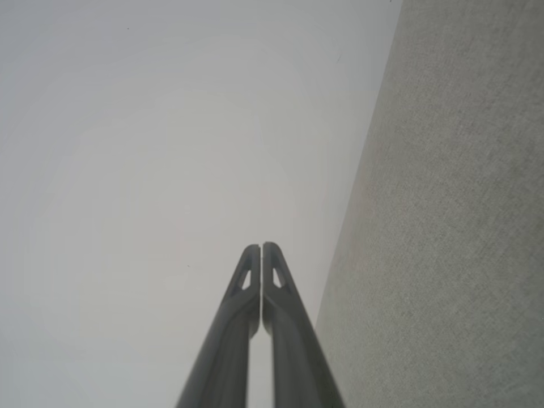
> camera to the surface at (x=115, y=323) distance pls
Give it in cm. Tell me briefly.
71.4 centimetres.
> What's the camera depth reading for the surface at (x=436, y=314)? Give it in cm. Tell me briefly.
Roughly 21.1 centimetres.
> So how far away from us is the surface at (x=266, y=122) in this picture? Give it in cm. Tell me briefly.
Approximately 53.4 centimetres.
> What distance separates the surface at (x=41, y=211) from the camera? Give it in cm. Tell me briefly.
Its depth is about 54.6 centimetres.
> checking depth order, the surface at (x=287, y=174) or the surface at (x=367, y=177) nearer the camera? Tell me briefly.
The surface at (x=367, y=177) is nearer.
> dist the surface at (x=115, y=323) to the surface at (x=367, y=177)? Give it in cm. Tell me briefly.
That's roughly 72.9 centimetres.
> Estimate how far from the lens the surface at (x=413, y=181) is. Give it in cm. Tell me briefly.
About 24.9 centimetres from the camera.
